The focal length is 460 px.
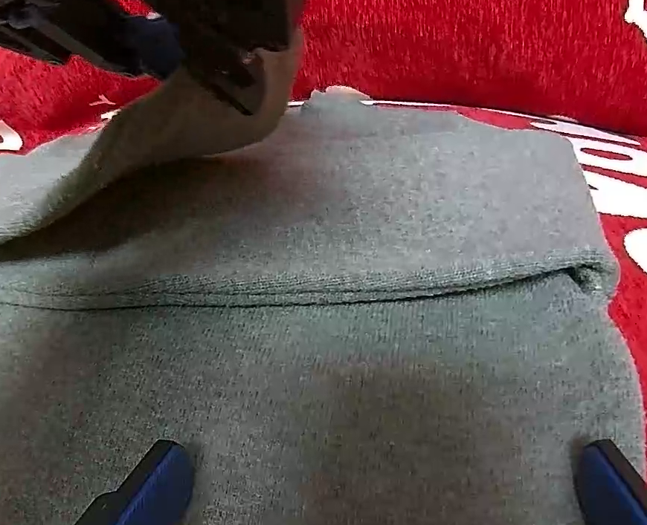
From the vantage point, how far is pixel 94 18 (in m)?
0.12

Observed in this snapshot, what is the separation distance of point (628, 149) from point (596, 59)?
7.7 centimetres

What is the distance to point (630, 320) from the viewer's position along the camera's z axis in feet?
0.47

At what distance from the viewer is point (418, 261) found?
0.15 meters

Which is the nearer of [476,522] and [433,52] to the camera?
[476,522]

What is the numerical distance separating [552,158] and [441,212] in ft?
0.30

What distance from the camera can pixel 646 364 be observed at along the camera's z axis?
0.411 ft

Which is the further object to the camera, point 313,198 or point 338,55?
point 338,55

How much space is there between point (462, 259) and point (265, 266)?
0.217 ft

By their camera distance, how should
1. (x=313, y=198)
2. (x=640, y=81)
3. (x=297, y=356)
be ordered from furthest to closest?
(x=640, y=81) → (x=313, y=198) → (x=297, y=356)

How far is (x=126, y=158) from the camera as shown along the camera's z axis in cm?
14.6

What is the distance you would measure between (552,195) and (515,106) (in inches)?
8.28

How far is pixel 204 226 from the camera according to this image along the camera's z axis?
0.598ft

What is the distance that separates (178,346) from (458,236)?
0.11 meters

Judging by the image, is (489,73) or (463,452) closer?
(463,452)

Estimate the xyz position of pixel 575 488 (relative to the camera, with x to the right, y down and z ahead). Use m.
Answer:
(0.061, 0.055, 0.090)

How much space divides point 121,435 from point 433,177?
0.17 metres

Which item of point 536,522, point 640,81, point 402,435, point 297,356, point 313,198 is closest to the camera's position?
point 536,522

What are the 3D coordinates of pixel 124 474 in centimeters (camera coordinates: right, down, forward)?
(-5.7, 5.6, 10.9)

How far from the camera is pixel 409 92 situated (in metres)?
0.36

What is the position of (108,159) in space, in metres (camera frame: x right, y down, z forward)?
(-0.075, -0.037, 0.144)

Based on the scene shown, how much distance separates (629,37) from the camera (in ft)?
0.87

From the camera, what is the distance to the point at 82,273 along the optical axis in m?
0.17
